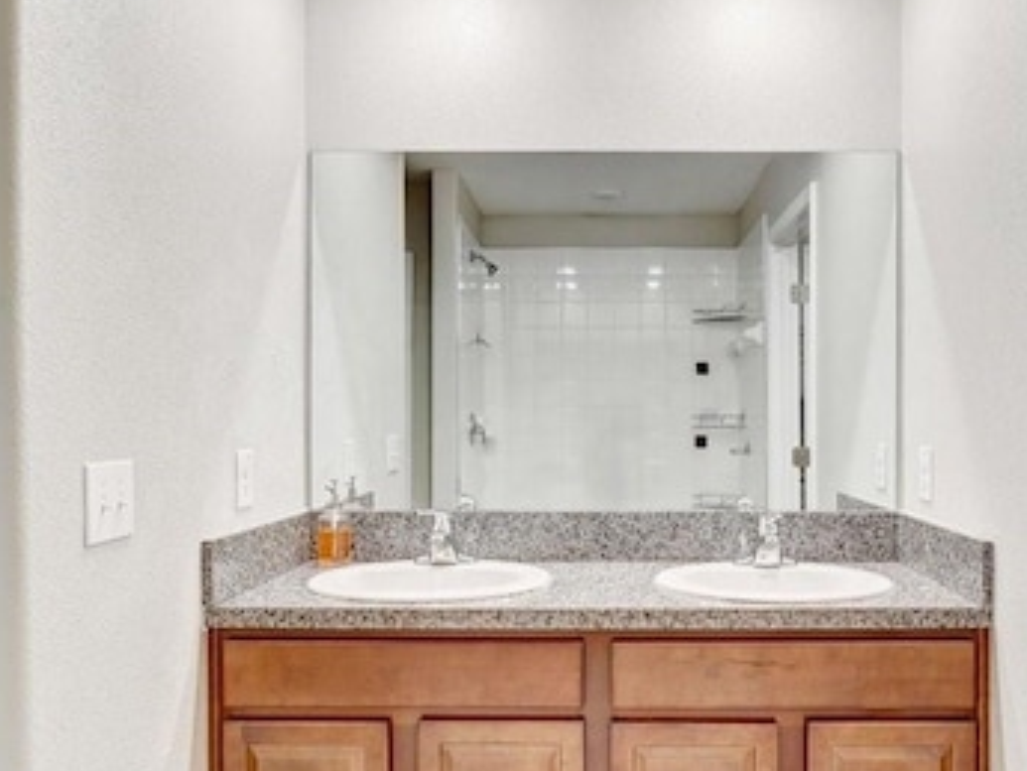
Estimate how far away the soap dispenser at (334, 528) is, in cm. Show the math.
Opposite edges: (334, 479), (333, 565)
Physical size ≈ 20.2 cm
Size in pixels = √((334 - 333)² + (565 - 479)²) = 86 px
Focal length ≈ 1020 px
Depth = focal length · physical size / size in pixels = 1020 · 20.2 / 86 = 239.6 cm
